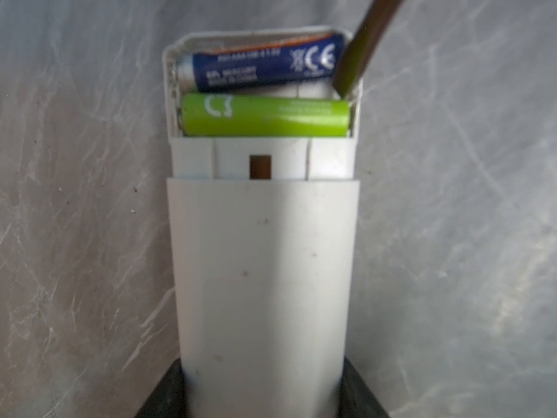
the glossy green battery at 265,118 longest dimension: 45 millimetres.
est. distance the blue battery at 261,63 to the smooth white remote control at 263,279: 53 millimetres.
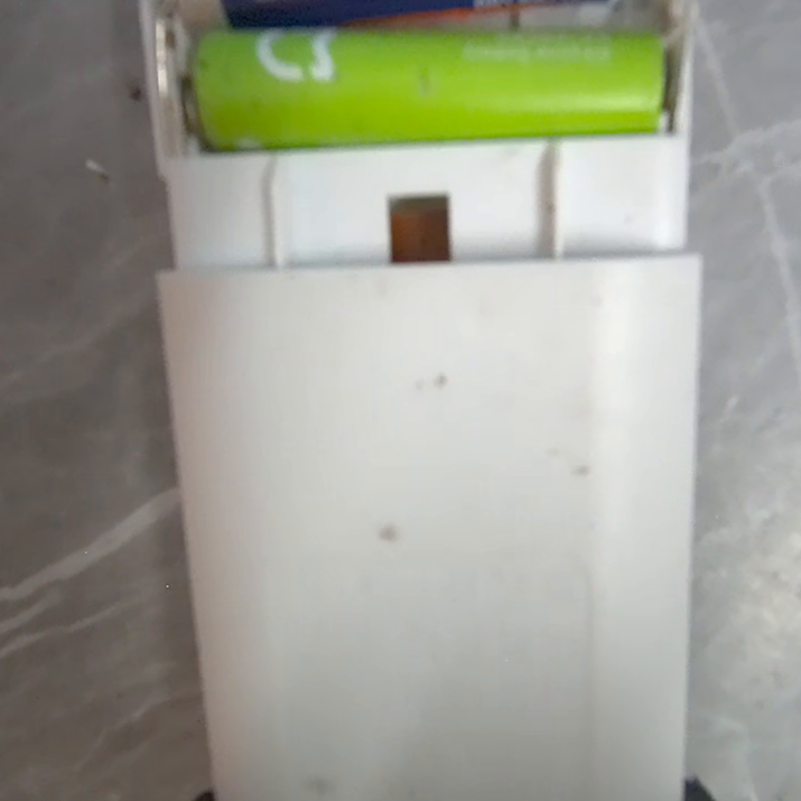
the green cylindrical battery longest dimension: 43 millimetres.
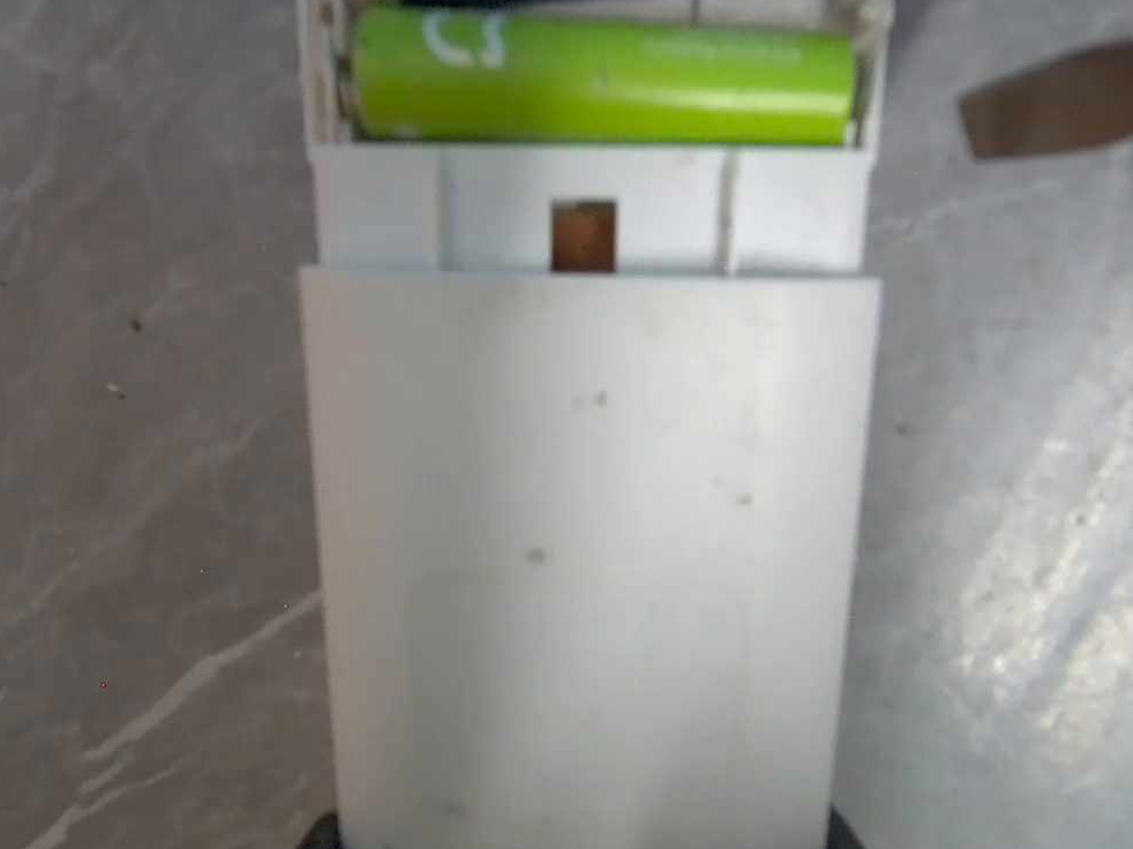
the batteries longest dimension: 44 millimetres.
